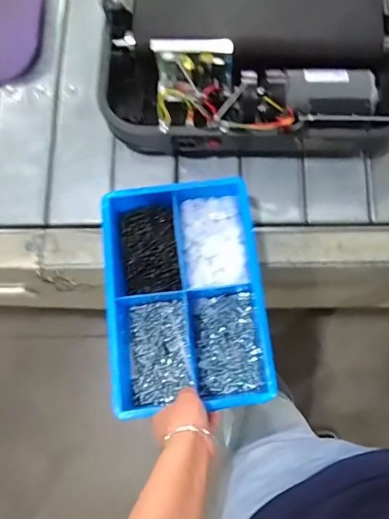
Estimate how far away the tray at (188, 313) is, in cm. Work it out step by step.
Endpoints: (209, 180), (209, 411)
Physical size: about 31.4 cm
Size in pixels = 411 - 180 = 231 px
Focal length: about 450 px
Depth = focal length * physical size / size in pixels = 450 * 31.4 / 231 = 61.2 cm
